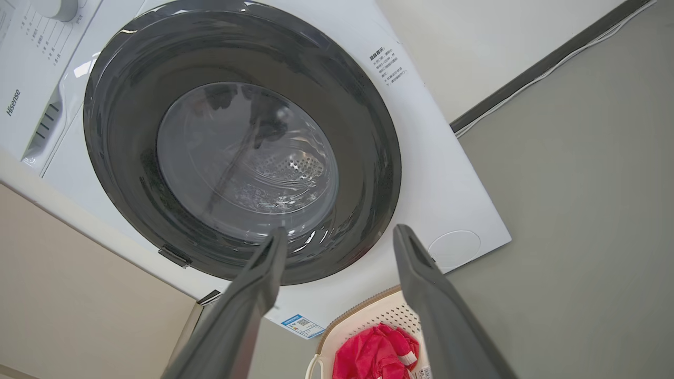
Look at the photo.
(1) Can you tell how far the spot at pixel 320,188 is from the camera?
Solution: ~48.8 cm
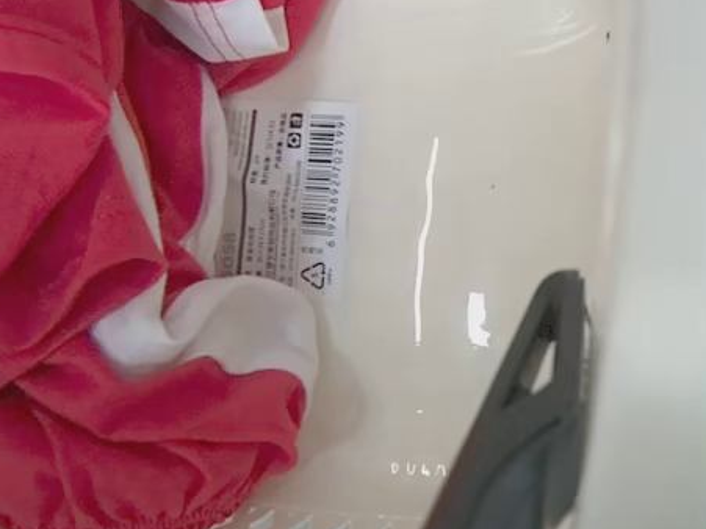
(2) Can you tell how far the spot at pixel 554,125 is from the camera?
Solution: ~19.8 cm
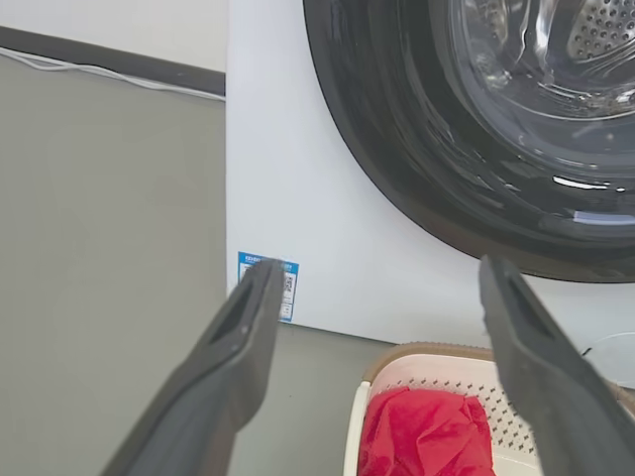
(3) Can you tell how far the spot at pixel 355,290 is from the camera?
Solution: ~57.3 cm
